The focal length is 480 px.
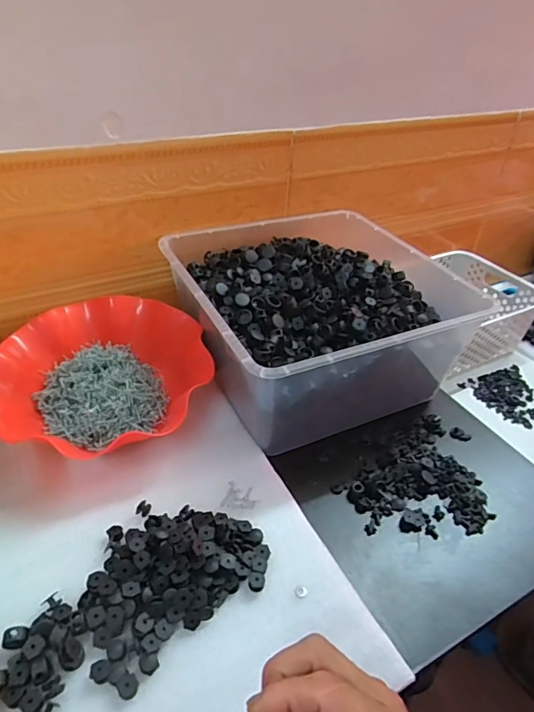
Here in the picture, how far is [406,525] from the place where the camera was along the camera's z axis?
1.494ft

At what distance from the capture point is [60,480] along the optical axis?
46.7 cm

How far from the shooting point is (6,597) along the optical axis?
14.77 inches

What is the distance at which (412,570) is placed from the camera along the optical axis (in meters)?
0.425

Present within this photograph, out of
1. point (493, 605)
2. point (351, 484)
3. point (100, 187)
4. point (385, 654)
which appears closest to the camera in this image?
point (385, 654)

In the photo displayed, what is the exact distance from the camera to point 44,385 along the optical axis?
1.758ft

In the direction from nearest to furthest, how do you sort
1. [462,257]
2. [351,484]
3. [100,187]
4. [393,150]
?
[351,484]
[100,187]
[393,150]
[462,257]

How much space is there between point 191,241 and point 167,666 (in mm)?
465

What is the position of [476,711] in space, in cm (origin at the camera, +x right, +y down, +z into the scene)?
(45.9, 77.7, 104.8)

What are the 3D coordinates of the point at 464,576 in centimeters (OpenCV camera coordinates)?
(17.4, 19.4, 42.3)

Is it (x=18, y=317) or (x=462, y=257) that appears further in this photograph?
(x=462, y=257)

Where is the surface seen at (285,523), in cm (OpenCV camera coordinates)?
(1.7, 15.5, 44.4)

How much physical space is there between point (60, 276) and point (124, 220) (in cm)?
10.3

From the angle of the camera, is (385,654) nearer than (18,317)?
Yes

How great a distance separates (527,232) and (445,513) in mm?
807

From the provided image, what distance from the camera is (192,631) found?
1.192ft

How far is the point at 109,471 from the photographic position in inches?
18.77

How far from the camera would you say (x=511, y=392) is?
79.1 cm

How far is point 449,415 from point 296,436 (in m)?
0.210

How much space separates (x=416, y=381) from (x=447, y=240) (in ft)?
1.854

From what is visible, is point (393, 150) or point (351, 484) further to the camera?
point (393, 150)

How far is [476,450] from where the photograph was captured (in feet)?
1.750

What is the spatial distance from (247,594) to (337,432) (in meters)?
0.200
